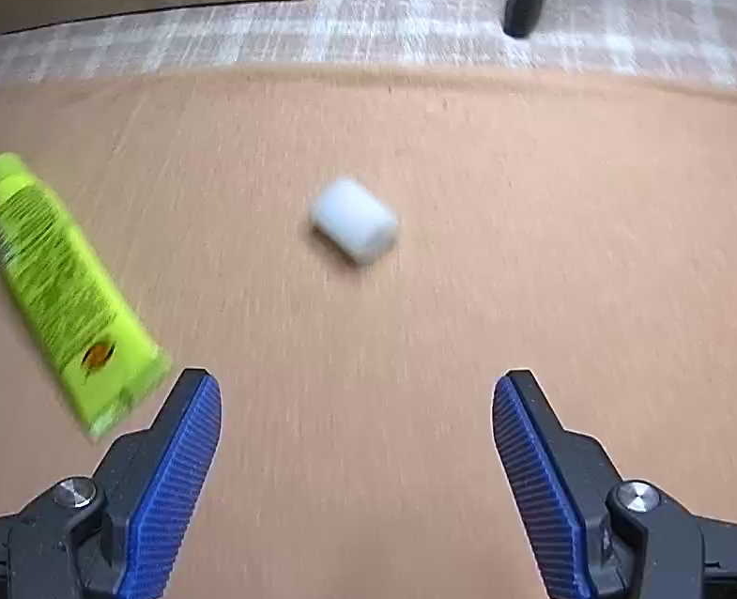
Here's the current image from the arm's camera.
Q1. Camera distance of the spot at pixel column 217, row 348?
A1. 21.8 cm

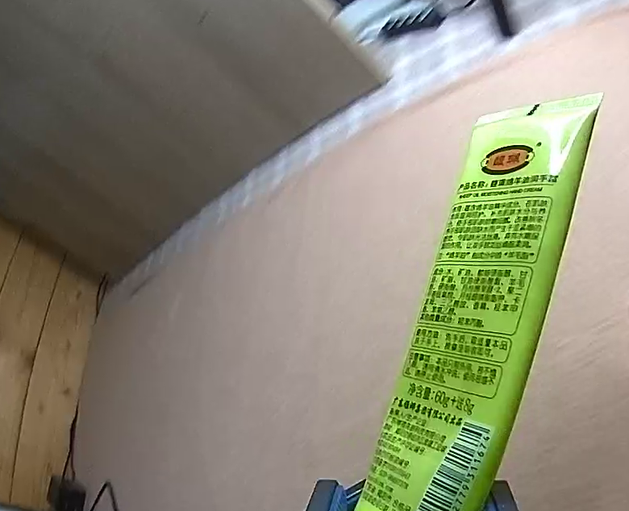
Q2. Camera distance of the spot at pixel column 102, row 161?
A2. 56.9 cm

